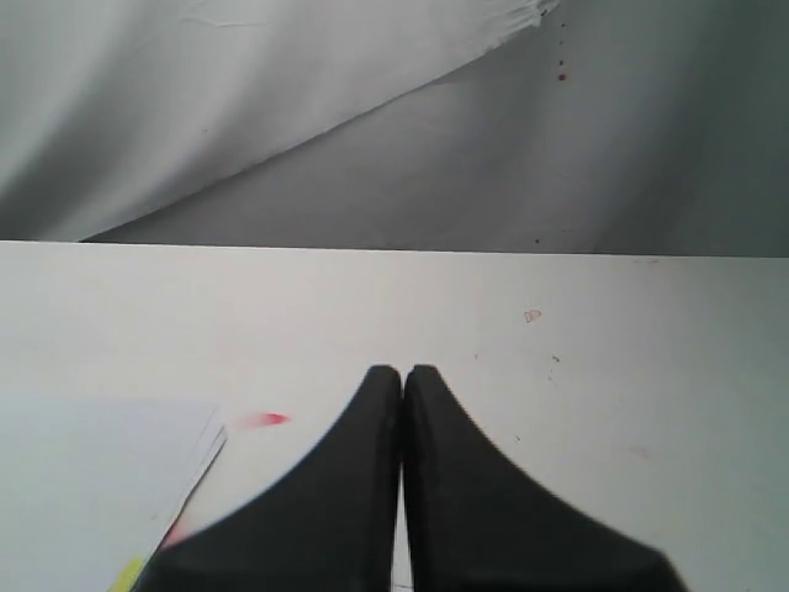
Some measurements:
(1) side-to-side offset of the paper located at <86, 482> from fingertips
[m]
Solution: left: 0.196 m
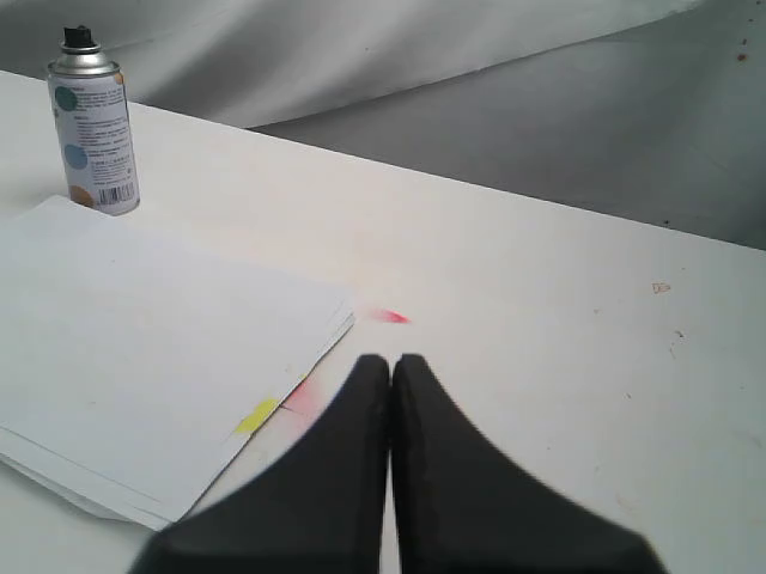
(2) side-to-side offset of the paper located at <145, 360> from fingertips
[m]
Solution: left: 0.157 m
